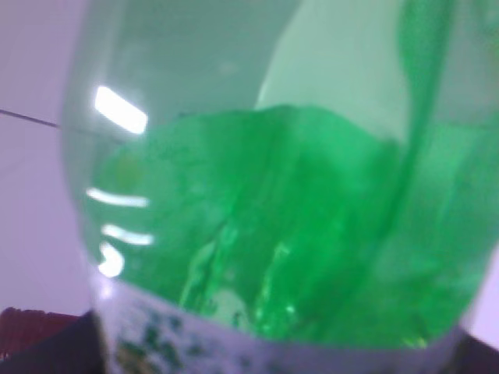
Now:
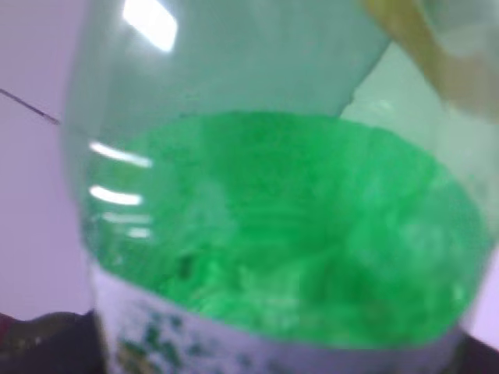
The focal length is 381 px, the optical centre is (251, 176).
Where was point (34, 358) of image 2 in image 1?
on the gripper
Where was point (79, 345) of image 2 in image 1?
on the gripper
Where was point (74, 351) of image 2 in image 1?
on the gripper
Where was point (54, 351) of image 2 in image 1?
on the gripper
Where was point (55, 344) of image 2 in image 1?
on the gripper
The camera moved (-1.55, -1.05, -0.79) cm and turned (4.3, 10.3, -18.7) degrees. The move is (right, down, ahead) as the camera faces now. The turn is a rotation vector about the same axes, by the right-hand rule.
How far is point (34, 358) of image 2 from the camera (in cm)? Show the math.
Same point in image 1: it moves with the camera, so can't triangulate
Depth ≈ 6.5 cm
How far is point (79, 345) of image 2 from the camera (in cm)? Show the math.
Same point in image 1: it moves with the camera, so can't triangulate
Depth ≈ 6.9 cm
